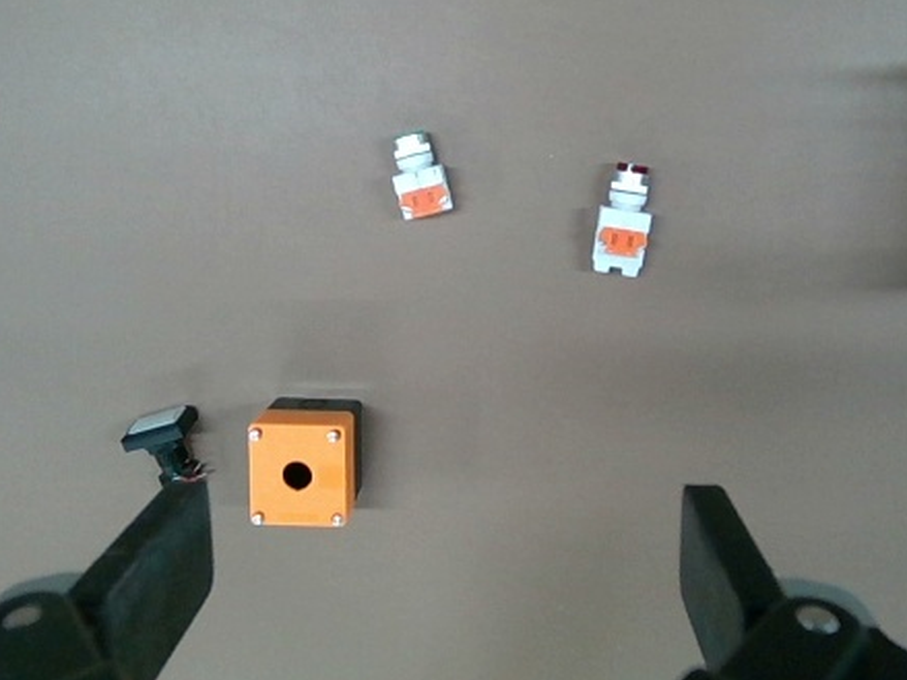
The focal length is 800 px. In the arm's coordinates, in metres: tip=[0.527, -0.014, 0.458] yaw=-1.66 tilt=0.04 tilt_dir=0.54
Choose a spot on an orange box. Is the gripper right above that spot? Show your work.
Orange box: at (304, 445)
Spot straight below the gripper: (497, 273)
Gap right in the image ≈ -0.141 m
Gap up in the image ≈ -0.116 m
Image right, in the arm's axes = (cos(yaw), sin(yaw)) = (cos(-1.66), sin(-1.66)) = (-0.089, -0.996)
Image up, in the arm's axes = (-sin(yaw), cos(yaw)) = (0.996, -0.089)
Move = gap right * image right + gap up * image up = -0.141 * (-0.089, -0.996) + (-0.116) * (0.996, -0.089) = (-0.103, 0.151) m
Target = tip + move = (0.527, -0.014) + (-0.103, 0.151) = (0.424, 0.137) m
Length of the move = sqrt((-0.103)^2 + 0.151^2) = 0.183 m
Lined up (within 0.02 m)? 0.183 >= 0.02, so no
